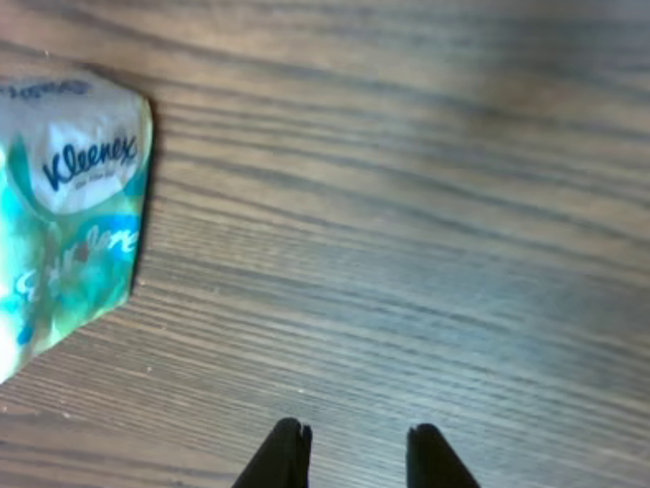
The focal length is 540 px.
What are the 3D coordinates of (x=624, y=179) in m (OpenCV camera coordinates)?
(0.075, -0.016, 0.127)

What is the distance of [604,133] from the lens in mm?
124

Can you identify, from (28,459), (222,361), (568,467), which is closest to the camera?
(568,467)

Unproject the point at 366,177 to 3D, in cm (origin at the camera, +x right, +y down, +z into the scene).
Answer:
(1.2, -1.8, 14.8)

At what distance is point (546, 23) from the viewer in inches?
4.69

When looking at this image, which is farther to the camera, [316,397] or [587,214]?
[316,397]

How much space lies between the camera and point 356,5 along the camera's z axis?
0.131 metres

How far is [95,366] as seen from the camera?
21.5 cm

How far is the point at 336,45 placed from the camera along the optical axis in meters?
0.136

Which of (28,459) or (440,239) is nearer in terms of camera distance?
(440,239)

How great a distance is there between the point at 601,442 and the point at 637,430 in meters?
0.012

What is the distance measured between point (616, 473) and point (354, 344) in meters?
0.094

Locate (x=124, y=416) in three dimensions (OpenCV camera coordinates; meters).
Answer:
(-0.080, 0.069, 0.222)

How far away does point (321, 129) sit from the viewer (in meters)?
0.147

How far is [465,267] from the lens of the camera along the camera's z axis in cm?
15.0

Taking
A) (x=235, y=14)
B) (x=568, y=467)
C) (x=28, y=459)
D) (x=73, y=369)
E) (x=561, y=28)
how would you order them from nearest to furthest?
(x=561, y=28)
(x=235, y=14)
(x=568, y=467)
(x=73, y=369)
(x=28, y=459)

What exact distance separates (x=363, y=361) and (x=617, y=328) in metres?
0.078

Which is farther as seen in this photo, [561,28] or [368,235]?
[368,235]

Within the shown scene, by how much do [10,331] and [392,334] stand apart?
0.104 metres

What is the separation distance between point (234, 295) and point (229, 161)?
46 mm

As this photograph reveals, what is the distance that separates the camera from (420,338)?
164mm

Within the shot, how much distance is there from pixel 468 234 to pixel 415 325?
35 mm

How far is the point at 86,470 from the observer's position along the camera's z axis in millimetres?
246
